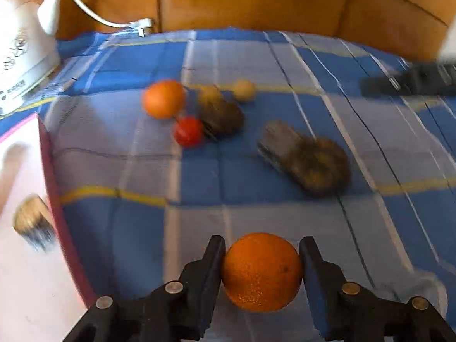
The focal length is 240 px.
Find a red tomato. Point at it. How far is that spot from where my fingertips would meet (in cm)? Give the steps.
Where the fingertips would meet: at (260, 242), depth ≈ 13.1 cm
Red tomato: at (188, 129), depth ≈ 18.8 cm
Forward = object depth − fingertip depth = 18.8 − 13.1 = 5.7 cm
Right of the fingertips ≈ -5.9 cm
Down from the fingertips ≈ -7.7 cm
Total distance = √(forward² + right² + down²) = √(5.7² + (-5.9)² + (-7.7)²) = 11.3 cm
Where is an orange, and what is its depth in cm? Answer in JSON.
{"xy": [262, 267], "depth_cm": 9.1}
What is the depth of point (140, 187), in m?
0.17
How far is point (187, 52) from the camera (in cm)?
30.9
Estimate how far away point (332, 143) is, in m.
0.18
